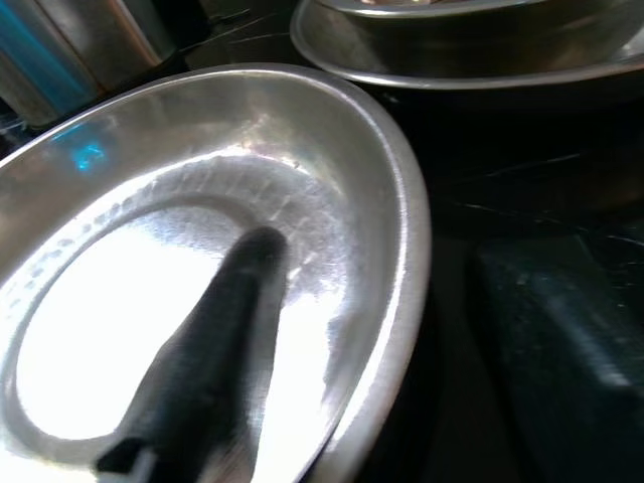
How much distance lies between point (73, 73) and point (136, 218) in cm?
13.3

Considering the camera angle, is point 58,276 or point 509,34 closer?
point 509,34

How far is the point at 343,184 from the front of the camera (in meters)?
0.13

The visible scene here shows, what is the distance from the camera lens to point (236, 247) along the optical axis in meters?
0.09

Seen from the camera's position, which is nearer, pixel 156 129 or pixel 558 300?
pixel 558 300

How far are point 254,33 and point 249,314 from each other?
0.27 m

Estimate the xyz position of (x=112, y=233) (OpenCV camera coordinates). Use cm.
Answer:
(-9.3, -0.1, 17.5)

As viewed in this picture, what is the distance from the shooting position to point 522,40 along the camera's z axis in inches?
4.49

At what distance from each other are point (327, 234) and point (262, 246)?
0.147ft

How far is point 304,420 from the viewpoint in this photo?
94 millimetres

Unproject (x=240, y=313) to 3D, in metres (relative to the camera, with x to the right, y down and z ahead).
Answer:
(-0.014, 0.013, 0.067)

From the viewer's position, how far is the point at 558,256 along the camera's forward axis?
0.11 meters

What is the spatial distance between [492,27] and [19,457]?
0.19 m

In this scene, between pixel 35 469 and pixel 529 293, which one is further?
pixel 35 469

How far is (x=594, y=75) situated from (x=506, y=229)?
4.5 cm

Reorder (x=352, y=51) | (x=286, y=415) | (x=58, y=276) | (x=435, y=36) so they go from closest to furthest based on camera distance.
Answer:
1. (x=286, y=415)
2. (x=435, y=36)
3. (x=352, y=51)
4. (x=58, y=276)

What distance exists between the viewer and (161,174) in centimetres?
18.5

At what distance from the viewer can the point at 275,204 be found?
15.1 cm

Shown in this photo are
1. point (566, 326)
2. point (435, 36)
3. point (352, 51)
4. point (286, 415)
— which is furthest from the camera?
point (352, 51)

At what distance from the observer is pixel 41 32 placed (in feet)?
0.74

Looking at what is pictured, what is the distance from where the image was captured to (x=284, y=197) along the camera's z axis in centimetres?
15.0

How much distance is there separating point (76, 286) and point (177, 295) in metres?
0.05

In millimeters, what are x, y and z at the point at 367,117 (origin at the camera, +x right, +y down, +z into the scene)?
(13, -34, 116)
